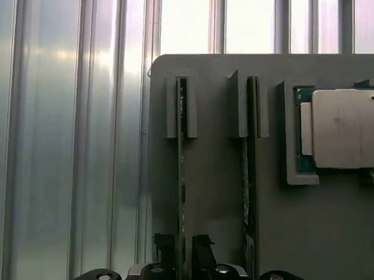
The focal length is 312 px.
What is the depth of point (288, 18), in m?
0.191
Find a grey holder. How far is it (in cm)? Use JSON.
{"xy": [220, 196], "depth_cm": 17.7}
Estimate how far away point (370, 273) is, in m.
0.176
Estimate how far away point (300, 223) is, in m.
0.177
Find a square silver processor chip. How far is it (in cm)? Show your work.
Location: (346, 129)
Opposite edges: (346, 89), (348, 169)
Apparent size = √((348 − 346)² + (169 − 89)²) = 80 px
Real size ≈ 4.3 cm
Distance from the camera = focal length × real size ÷ apparent size = 312 × 4.3 ÷ 80 = 16.8 cm
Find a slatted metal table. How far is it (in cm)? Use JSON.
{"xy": [35, 134], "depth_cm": 18.4}
